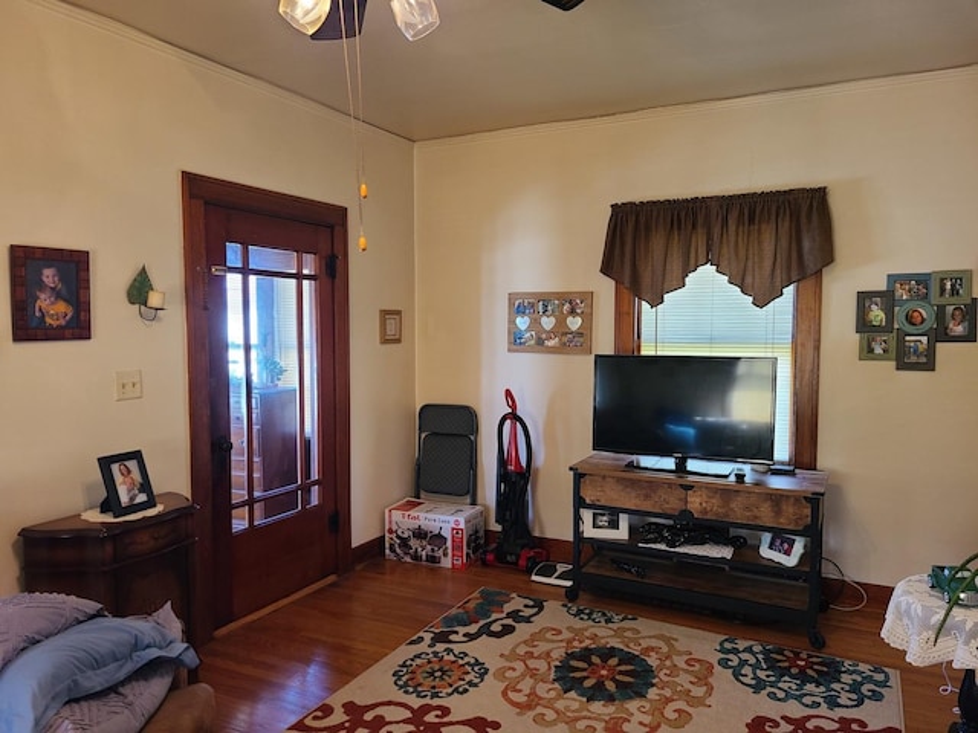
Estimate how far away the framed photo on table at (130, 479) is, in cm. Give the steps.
Endpoints: (117, 453), (130, 514)
True size ≈ 24.0 cm
Size in pixels = √((130 − 117)² + (514 − 453)²) = 62 px
Focal length ≈ 710 px
Depth = focal length × true size / size in pixels = 710 × 24.0 / 62 = 274.8 cm
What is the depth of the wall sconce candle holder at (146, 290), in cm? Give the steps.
Endpoints: (132, 278), (158, 317)
True size ≈ 19.5 cm
Size in pixels = √((158 − 132)² + (317 − 278)²) = 47 px
Depth = focal length × true size / size in pixels = 710 × 19.5 / 47 = 294.6 cm
